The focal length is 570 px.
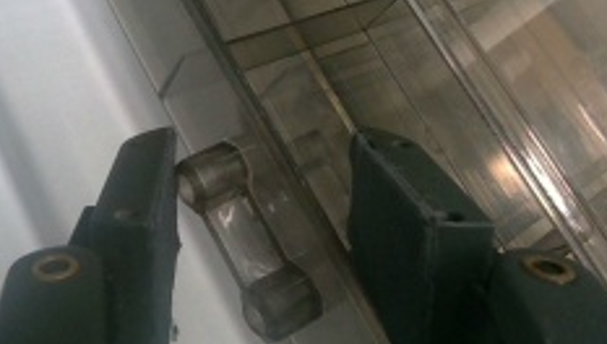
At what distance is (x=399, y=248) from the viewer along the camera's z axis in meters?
0.09

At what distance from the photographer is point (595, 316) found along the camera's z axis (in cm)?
6.7

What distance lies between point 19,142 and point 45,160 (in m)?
0.01

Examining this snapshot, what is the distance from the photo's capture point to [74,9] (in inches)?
7.76

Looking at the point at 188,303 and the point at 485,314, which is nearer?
the point at 485,314

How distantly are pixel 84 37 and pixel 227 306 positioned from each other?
10.8 cm

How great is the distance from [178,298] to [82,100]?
7.5 cm

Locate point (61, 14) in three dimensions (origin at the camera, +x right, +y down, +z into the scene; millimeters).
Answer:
(-88, -58, 194)

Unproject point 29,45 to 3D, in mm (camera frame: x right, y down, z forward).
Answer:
(-95, -44, 184)

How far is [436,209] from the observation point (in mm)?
80

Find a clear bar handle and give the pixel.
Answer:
[246,254]

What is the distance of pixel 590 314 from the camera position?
0.07m

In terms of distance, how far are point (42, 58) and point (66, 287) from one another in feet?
0.49

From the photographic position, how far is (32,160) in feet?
0.56

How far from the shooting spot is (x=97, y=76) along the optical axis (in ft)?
0.63

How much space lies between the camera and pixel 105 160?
184mm
